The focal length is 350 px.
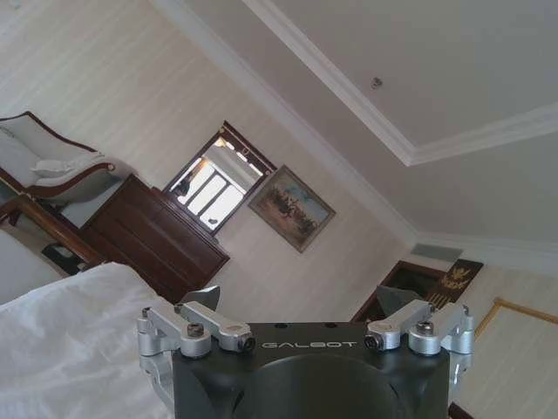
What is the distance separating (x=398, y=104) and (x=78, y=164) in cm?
260.4

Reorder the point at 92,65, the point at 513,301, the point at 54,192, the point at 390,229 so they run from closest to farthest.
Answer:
the point at 513,301
the point at 54,192
the point at 92,65
the point at 390,229

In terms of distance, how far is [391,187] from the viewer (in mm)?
3595

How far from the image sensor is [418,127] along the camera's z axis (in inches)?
105.23

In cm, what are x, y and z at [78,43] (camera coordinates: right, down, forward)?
(-201.5, -170.1, 338.2)

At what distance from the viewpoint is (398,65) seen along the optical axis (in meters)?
2.265

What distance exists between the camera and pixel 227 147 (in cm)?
363.8

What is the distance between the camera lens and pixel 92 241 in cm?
300.5

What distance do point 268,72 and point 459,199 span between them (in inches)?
83.97

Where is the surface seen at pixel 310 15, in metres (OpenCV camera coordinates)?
(0.218, -1.432, 2.456)

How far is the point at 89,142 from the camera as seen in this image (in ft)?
11.174

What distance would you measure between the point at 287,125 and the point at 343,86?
1062 millimetres

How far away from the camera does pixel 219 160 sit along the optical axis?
362.6cm

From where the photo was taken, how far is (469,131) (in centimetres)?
231.4

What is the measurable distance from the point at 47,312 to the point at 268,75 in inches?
123.29

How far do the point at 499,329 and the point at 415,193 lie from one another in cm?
141.8

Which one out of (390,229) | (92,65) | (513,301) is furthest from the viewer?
(390,229)

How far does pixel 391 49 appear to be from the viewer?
7.212ft

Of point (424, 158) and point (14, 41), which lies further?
point (14, 41)

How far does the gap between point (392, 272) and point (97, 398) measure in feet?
11.901

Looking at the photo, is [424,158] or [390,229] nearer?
[424,158]

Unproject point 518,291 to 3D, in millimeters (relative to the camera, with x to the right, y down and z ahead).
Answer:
(1702, 557, 2434)

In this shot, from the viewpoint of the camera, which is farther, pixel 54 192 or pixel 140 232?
pixel 140 232
